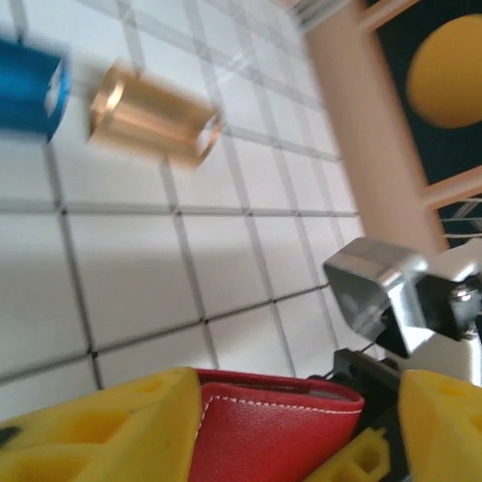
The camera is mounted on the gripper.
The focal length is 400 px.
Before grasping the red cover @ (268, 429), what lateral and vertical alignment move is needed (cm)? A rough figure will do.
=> Left by 1cm, down by 4cm.
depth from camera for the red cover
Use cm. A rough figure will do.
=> ~13cm.
